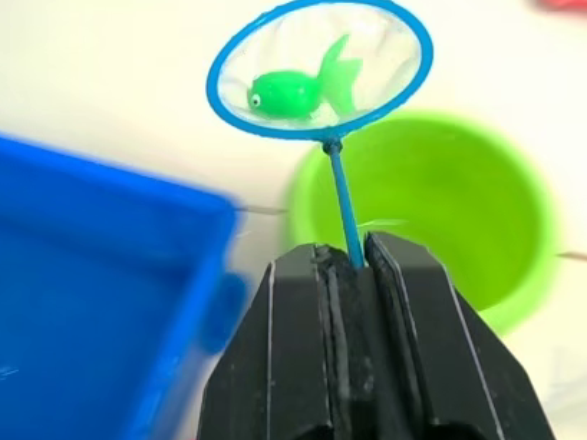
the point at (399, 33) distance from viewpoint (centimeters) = 18
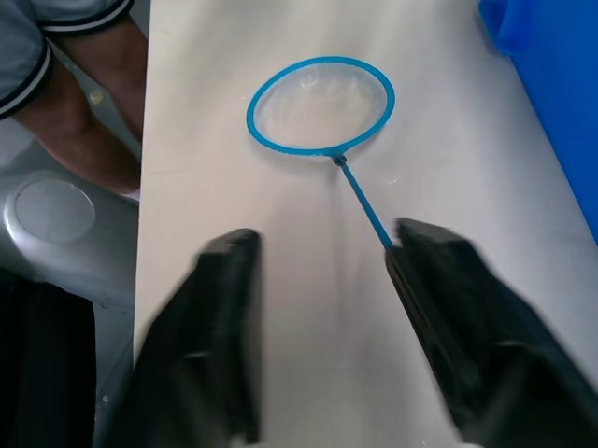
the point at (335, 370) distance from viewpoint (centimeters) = 9
